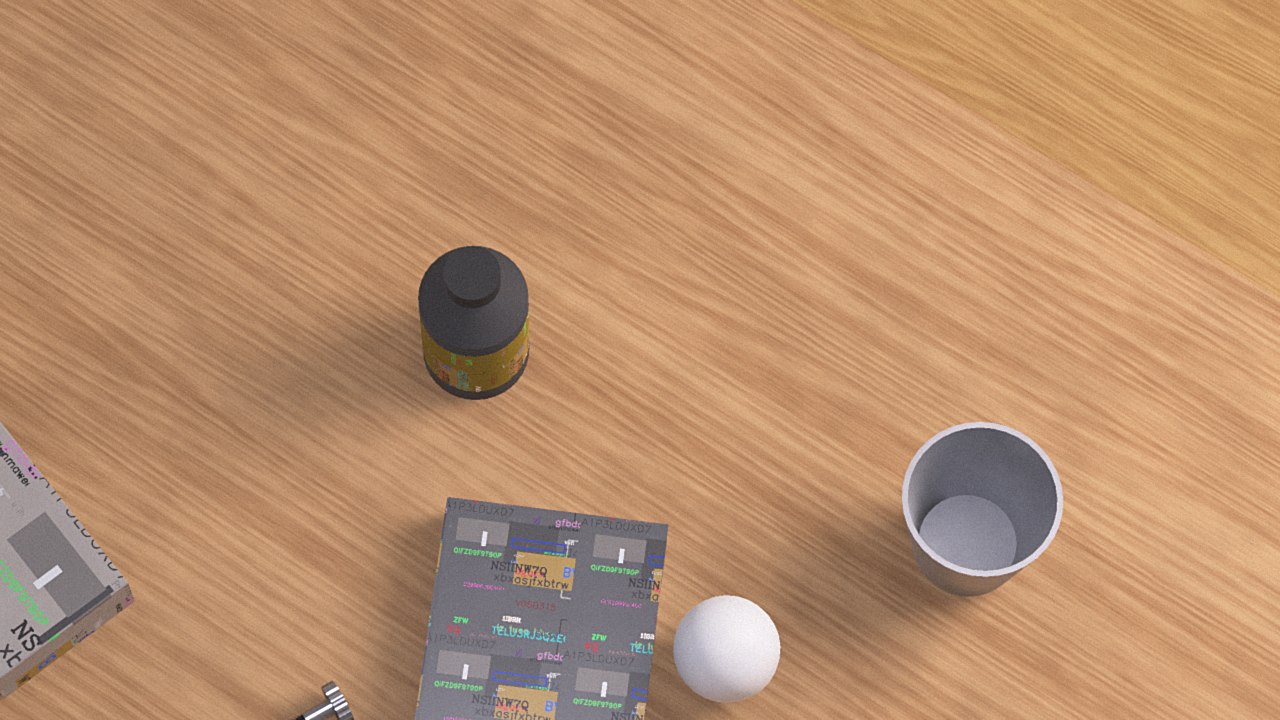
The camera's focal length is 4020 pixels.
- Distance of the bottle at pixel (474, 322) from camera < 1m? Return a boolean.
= False
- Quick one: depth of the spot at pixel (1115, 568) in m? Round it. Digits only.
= 2.2
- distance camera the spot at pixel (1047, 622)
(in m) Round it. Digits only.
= 2.2
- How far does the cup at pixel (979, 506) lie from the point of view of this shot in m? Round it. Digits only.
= 2.2
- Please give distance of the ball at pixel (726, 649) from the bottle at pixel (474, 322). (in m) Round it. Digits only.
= 0.2
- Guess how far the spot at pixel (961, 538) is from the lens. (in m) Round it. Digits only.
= 2.2
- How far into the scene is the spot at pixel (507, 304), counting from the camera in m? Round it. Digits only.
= 2.1
